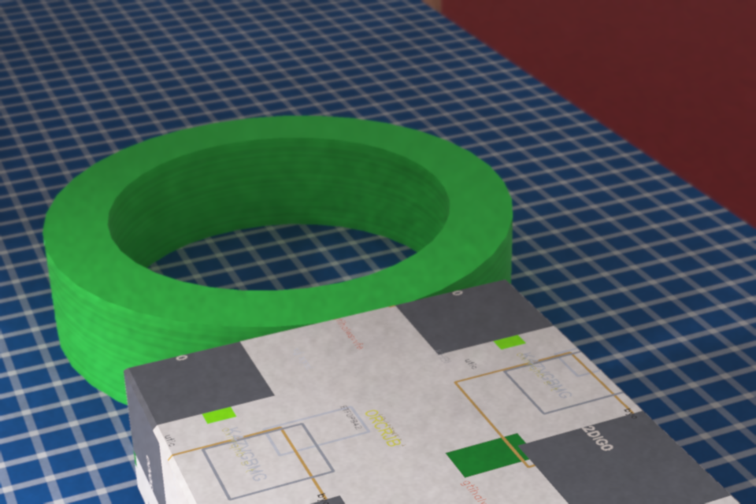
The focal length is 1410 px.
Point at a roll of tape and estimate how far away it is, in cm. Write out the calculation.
Position in the image: (253, 191)
Opposite edges: (53, 298), (484, 162)
Apparent size = √((484 − 53)² + (298 − 162)²) = 452 px
Physical size ≈ 10.4 cm
Depth = focal length × physical size ÷ apparent size = 1410 × 10.4 ÷ 452 = 32.4 cm
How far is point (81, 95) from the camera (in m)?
0.441
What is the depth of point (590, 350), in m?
0.305
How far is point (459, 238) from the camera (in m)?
0.300
